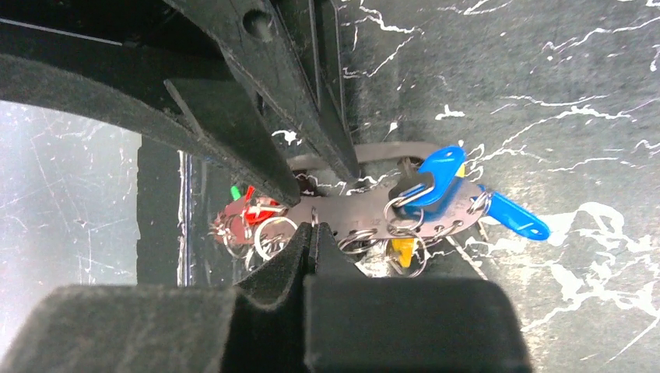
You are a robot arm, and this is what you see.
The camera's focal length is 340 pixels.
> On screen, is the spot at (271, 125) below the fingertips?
no
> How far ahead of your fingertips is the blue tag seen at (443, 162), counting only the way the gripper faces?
approximately 3.6 centimetres
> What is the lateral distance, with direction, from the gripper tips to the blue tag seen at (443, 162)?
right: 6.5 centimetres
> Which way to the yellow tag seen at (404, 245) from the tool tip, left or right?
right
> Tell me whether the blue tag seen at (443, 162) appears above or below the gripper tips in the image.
above
